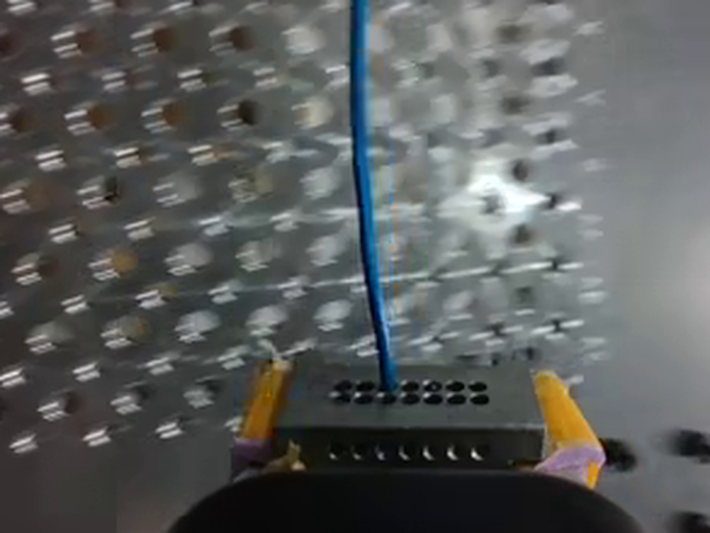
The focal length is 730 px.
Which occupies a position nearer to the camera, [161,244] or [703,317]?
[161,244]

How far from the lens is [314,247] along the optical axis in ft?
0.712

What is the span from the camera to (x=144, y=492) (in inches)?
8.73

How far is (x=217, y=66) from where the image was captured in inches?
8.10

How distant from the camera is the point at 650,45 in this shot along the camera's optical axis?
221 millimetres

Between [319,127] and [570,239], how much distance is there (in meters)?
0.085

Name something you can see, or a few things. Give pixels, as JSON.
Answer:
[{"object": "connector", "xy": [407, 419]}]

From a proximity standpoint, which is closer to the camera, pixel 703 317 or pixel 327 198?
pixel 327 198

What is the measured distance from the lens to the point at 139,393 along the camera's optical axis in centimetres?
21.7

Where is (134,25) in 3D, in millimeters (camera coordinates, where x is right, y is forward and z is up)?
(-58, 201, 64)

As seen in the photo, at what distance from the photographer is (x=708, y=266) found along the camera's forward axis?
0.233 meters

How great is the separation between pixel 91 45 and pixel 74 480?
12.3 centimetres

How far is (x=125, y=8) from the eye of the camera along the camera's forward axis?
20.0 cm

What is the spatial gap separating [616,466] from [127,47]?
0.197m

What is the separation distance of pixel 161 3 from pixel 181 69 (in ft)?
0.056

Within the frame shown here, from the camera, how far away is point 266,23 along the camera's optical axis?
206mm

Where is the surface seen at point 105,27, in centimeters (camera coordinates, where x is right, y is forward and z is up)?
(-6.6, 20.1, 6.3)

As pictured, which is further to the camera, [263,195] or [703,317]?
[703,317]
